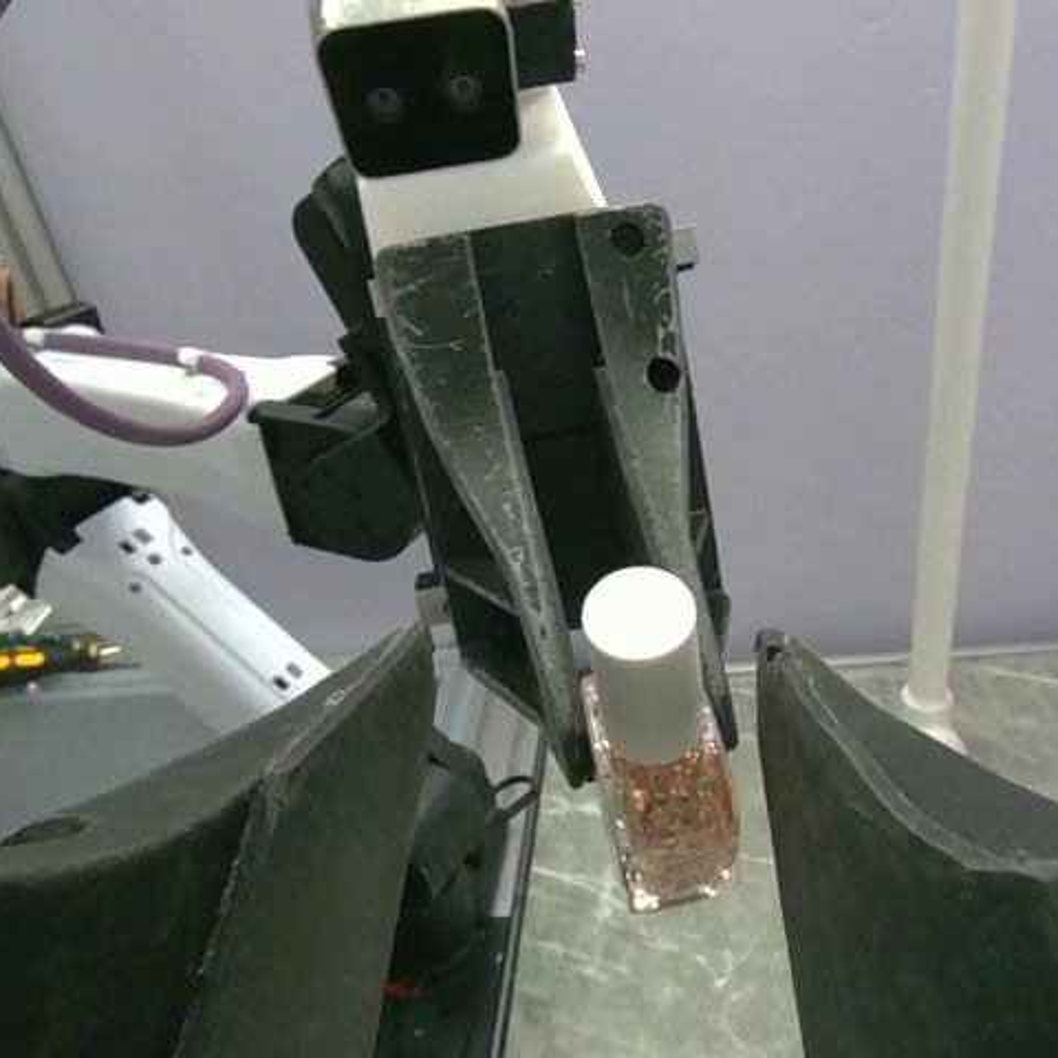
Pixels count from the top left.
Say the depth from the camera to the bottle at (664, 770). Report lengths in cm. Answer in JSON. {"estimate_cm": 14.5}
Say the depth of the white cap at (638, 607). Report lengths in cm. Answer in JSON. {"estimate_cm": 13.0}
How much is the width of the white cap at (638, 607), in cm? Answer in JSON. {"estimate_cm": 1.4}
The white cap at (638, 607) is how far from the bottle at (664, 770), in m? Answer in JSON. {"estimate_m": 0.030}
